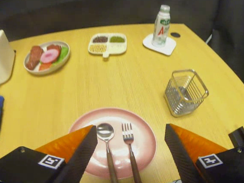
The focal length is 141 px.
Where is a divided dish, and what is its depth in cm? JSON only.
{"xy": [107, 44], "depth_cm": 55.0}
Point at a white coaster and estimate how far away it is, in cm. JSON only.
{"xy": [155, 45], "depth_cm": 58.7}
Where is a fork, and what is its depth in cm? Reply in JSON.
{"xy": [130, 152], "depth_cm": 24.1}
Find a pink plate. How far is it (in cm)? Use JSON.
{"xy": [144, 133], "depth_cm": 28.0}
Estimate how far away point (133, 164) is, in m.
0.216
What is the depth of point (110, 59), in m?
0.493
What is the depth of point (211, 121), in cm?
31.6
